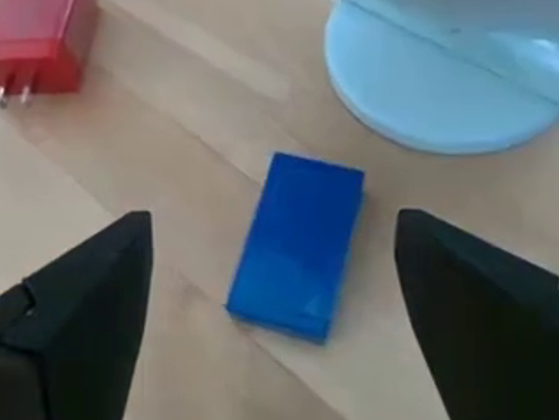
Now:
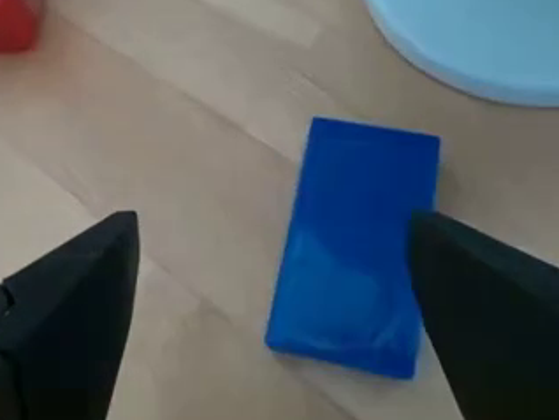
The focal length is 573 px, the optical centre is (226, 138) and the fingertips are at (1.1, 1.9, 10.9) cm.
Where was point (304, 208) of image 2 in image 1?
[263, 217]
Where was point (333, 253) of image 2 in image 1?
[282, 250]
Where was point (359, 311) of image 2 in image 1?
[296, 292]
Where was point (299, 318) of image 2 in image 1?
[251, 293]
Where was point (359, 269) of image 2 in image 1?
[300, 262]
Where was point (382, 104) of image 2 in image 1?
[330, 146]
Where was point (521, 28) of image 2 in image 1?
[436, 96]
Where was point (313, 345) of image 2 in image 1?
[259, 311]
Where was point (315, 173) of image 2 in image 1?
[273, 192]
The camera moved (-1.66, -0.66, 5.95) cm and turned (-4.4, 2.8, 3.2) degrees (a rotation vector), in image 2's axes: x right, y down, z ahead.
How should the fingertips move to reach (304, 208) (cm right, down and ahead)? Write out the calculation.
In image 1: (263, 217)
Lens distortion: small
With the camera's turn undone = (263, 217) rotated by (4.4, -2.8, -3.2) degrees = (238, 171)
Disparity in x = 238 - 304 = -66 px
Pixels from centre = 238 - 226 = 12 px
Depth = (focal length * move right - pixels from centre * move ahead) / disparity = (573 * (-1.66) - 12 * 5.95) / (-66) = (-951.18 - 71.4) / (-66) = -1022.58 / (-66) = 15.5 cm
Right of the camera = (x - centre x) * depth / focal length = (304 - 226) * 15.5 / 573 = 2.1 cm
Down from the camera = (y - centre y) * depth / focal length = (208 - 138) * 15.5 / 573 = 1.9 cm
Offset = (right, down, depth) - fingertips = (2.1, 1.9, 15.5) - (1.1, 1.9, 10.9) = (1.0, 0.0, 4.6) cm
If I closed now, would that point be between the fingertips? no
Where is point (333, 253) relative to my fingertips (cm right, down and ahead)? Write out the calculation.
In image 1: (282, 250)
Lens distortion: small
With the camera's turn undone = (282, 250) rotated by (4.4, -2.8, -3.2) degrees = (258, 202)
Disparity in x = 258 - 333 = -75 px
Pixels from centre = 258 - 226 = 32 px
Depth = (focal length * move right - pixels from centre * move ahead) / disparity = (573 * (-1.66) - 32 * 5.95) / (-75) = (-951.18 - 190.4) / (-75) = -1141.58 / (-75) = 15.2 cm
Right of the camera = (x - centre x) * depth / focal length = (333 - 226) * 15.2 / 573 = 2.8 cm
Down from the camera = (y - centre y) * depth / focal length = (253 - 138) * 15.2 / 573 = 3.1 cm
Offset = (right, down, depth) - fingertips = (2.8, 3.1, 15.2) - (1.1, 1.9, 10.9) = (1.7, 1.2, 4.3) cm
If I closed now, would that point be between the fingertips? no
